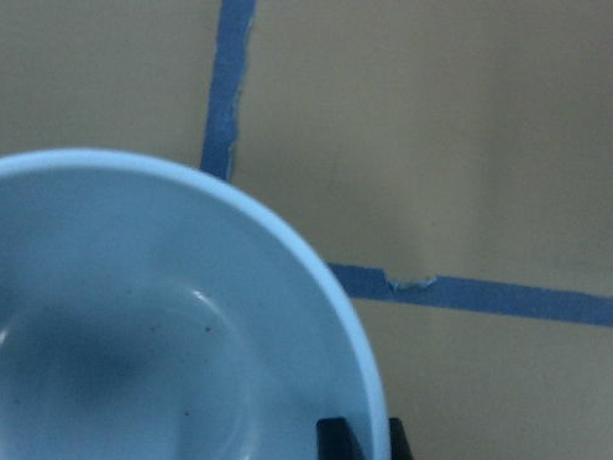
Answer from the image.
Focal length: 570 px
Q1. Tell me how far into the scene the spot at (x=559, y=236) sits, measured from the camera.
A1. 18.0 cm

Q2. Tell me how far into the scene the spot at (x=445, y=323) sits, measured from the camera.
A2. 17.8 cm

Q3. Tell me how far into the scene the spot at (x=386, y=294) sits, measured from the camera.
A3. 17.6 cm

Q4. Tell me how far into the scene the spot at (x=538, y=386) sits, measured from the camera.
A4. 18.2 cm

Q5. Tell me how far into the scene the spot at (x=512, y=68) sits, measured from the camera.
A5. 17.7 cm

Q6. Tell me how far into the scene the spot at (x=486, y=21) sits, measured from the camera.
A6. 17.6 cm

